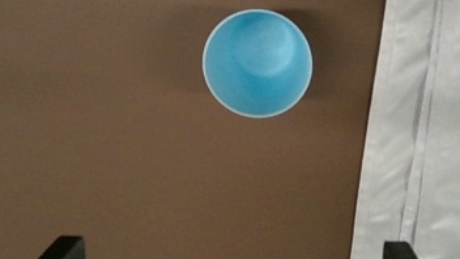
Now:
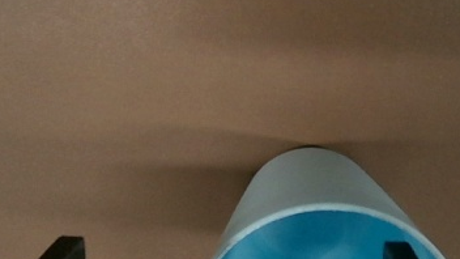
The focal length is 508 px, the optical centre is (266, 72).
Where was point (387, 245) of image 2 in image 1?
on the gripper
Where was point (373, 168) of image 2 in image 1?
[296, 23]
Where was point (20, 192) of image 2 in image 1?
[119, 43]
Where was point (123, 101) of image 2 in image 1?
out of view
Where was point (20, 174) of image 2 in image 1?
[119, 33]
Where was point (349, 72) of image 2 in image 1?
out of view
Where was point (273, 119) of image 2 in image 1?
out of view
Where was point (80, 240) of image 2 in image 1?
on the gripper
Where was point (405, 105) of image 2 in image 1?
out of view
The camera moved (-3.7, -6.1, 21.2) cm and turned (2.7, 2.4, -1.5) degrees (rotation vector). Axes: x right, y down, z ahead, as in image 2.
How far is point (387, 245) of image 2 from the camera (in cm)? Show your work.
Match in image 1: it moves with the camera, so can't triangulate
Estimated depth ≈ 14.5 cm
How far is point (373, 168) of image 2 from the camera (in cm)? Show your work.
Match in image 1: (296, 23)
Lens distortion: small
Corrected for the turn = (296, 23) rotated by (-2.7, -2.4, 1.5) degrees = (276, 48)
Parallax in y = 48 - 168 = -120 px
Pixels from centre = 48 - 72 = -24 px
Depth = (focal length · move down - pixels from centre · move ahead) / parallax = (508 · (-6.1) - (-24) · 21.2) / (-120) = (-3098.8 - (-508.8)) / (-120) = -2590 / (-120) = 21.6 cm
